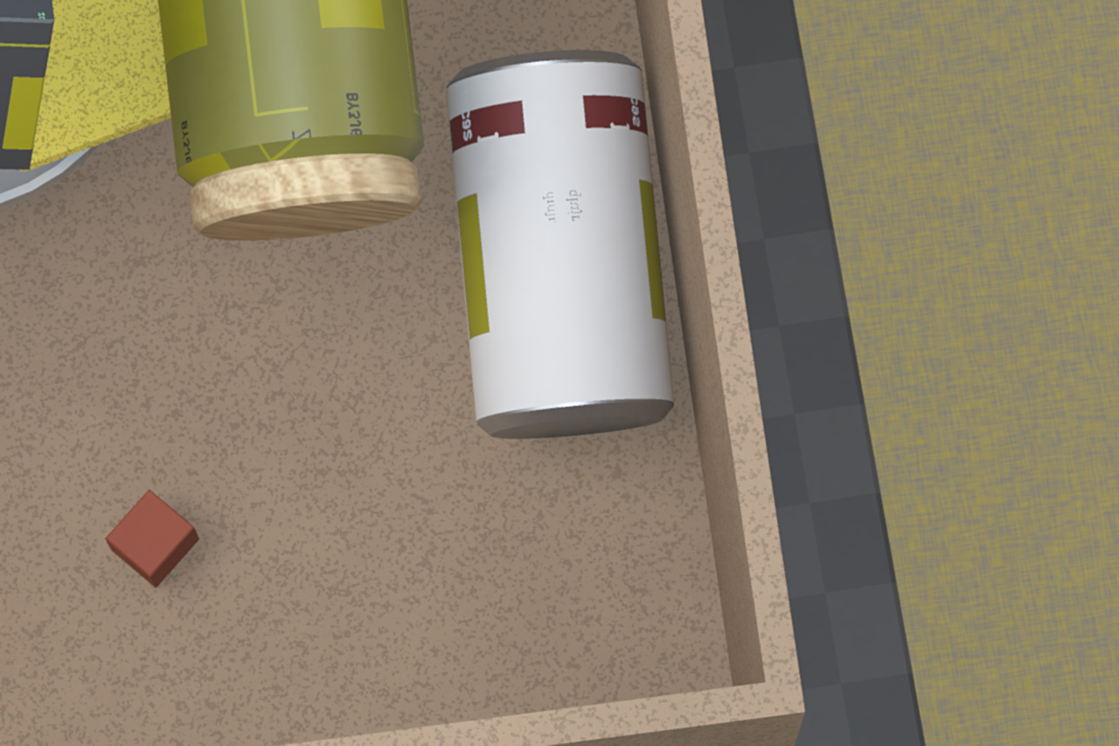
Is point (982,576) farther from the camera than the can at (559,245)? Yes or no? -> Yes.
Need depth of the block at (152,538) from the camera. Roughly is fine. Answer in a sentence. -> Seen from the camera, the block at (152,538) lies at a depth of 1.4 m.
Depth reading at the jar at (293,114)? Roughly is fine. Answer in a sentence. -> The camera sees the jar at (293,114) at a depth of 1.3 m.
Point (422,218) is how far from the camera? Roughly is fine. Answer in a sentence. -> The range from the camera to point (422,218) is 1.4 m.
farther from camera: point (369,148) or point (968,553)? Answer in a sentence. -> Between point (369,148) and point (968,553), the more distant from the lens is point (968,553).
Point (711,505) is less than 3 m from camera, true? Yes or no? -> Yes.
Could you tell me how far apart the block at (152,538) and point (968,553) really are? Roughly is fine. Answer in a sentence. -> Taking depth into account, the block at (152,538) and point (968,553) are 1.0 m apart.
